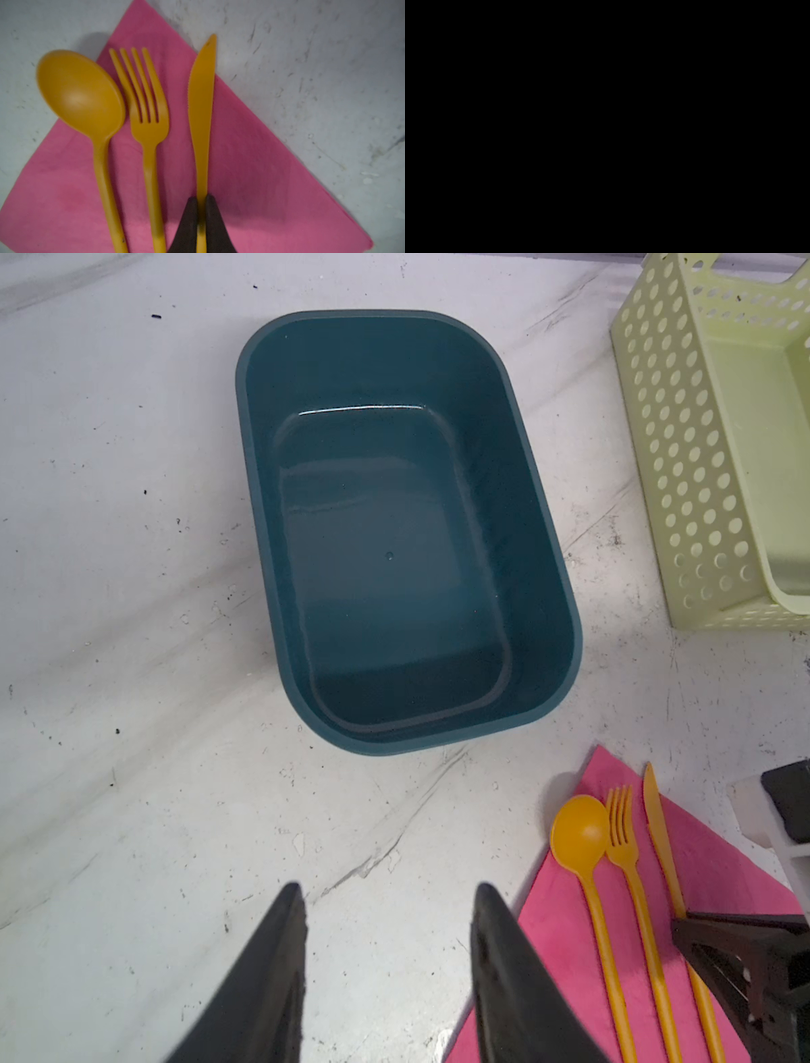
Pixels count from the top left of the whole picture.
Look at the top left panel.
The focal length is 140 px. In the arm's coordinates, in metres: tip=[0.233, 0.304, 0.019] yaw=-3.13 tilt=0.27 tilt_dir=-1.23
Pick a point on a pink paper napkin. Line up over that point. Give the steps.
Pink paper napkin: pixel (262, 175)
Going straight down, the gripper lands at: (198, 203)
Gap right in the picture ≈ 0.040 m
Gap up in the picture ≈ 0.021 m
Picture right, in the arm's axes = (cos(yaw), sin(yaw)) = (cos(-3.13), sin(-3.13)) = (-1.000, -0.012)
Picture up, in the arm's axes = (-sin(yaw), cos(yaw)) = (0.012, -1.000)
Move = gap right * picture right + gap up * picture up = 0.040 * (-1.000, -0.012) + 0.021 * (0.012, -1.000) = (-0.040, -0.021) m
Goal = tip + move = (0.233, 0.304) + (-0.040, -0.021) = (0.193, 0.283) m
Length of the move = sqrt((-0.040)^2 + (-0.021)^2) = 0.045 m
Lined up before moving (within 0.02 m)? 0.045 >= 0.02, so no
